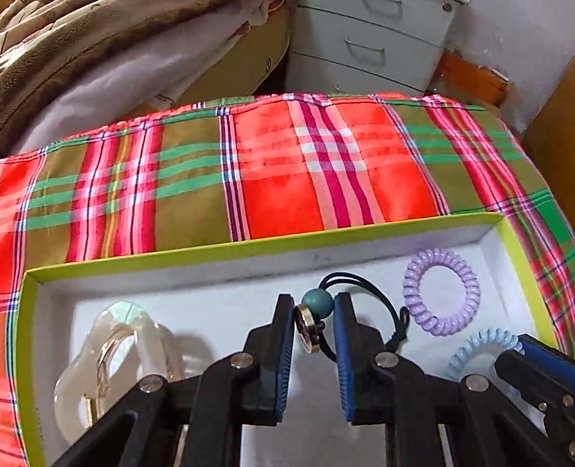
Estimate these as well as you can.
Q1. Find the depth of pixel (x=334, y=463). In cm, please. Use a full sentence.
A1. Pixel (x=334, y=463) appears at a camera distance of 10.9 centimetres.

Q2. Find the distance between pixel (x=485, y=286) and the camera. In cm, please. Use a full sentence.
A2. The distance from the camera to pixel (x=485, y=286) is 16.0 centimetres.

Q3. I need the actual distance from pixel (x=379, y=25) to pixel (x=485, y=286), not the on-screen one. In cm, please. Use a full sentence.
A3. The Euclidean distance from pixel (x=379, y=25) to pixel (x=485, y=286) measures 67.4 centimetres.

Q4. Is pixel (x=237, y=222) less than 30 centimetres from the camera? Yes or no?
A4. yes

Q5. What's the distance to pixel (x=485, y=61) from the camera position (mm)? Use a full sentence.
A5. Pixel (x=485, y=61) appears at a camera distance of 764 millimetres.

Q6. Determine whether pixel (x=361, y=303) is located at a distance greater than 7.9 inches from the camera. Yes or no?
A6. no

